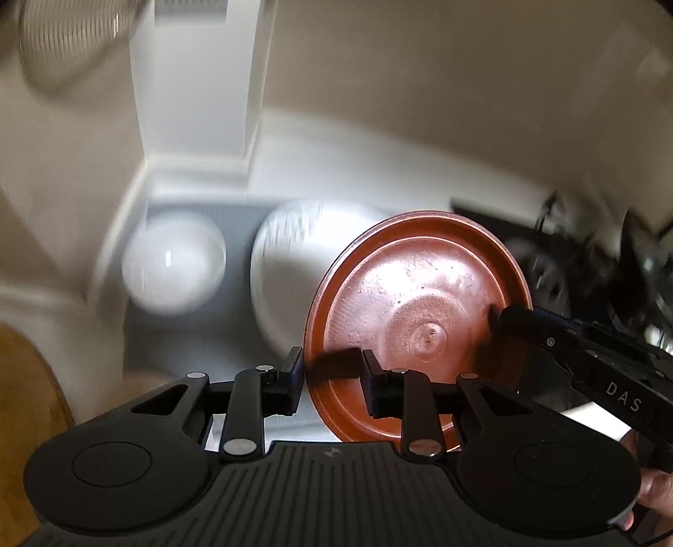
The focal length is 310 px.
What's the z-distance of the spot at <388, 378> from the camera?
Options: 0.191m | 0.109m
0.109m

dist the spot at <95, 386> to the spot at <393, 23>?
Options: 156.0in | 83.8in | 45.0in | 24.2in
24.2in

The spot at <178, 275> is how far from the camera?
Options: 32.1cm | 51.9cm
32.1cm

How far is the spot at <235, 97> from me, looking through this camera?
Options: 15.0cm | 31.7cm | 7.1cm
31.7cm

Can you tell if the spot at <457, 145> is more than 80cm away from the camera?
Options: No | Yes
No

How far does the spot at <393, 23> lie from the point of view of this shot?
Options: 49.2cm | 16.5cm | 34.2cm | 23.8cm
34.2cm

